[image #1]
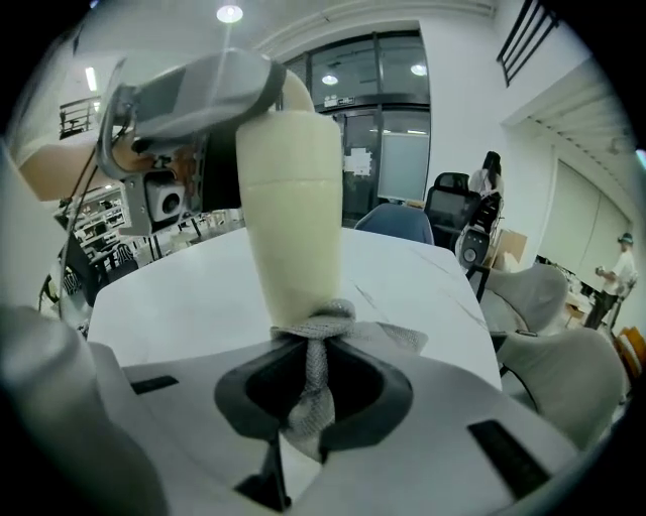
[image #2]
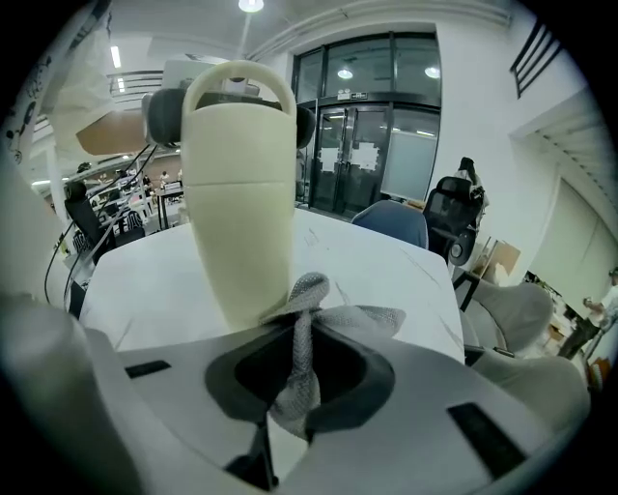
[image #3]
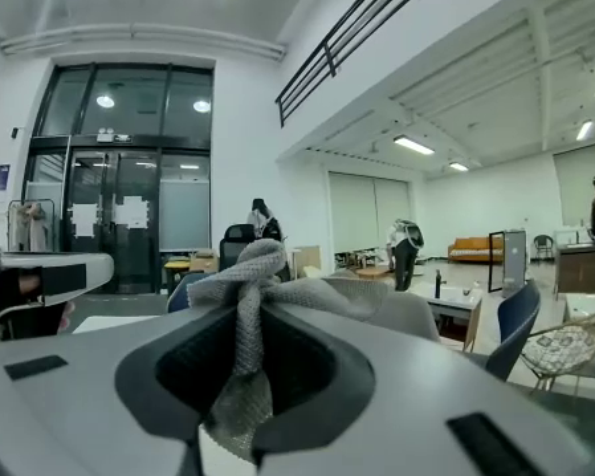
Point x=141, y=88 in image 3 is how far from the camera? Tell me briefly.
About 2.290 meters.
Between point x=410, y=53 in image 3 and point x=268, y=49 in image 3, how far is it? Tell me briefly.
Best guess: 3.335 meters.
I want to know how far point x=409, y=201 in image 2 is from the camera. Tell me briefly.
It's roughly 1.995 meters from the lens.
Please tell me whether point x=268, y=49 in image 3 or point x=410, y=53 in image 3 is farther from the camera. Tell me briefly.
Point x=268, y=49 in image 3, by depth.
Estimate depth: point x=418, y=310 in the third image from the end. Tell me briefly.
It's roughly 0.195 meters from the lens.
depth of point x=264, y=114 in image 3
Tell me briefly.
I'd say 3.284 meters.
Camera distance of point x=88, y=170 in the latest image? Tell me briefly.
It's about 2.016 meters away.
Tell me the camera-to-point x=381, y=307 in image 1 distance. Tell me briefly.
Looks like 0.205 meters.
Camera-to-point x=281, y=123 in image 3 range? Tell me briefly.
Roughly 3.374 meters from the viewpoint.
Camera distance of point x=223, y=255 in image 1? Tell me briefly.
Maybe 0.346 meters.
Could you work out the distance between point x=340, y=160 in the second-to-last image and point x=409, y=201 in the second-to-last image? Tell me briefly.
roughly 1.773 meters
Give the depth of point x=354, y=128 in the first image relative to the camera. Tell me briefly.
It's roughly 2.384 meters from the lens.
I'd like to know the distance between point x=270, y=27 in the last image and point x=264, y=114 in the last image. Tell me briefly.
They're about 1.869 meters apart.
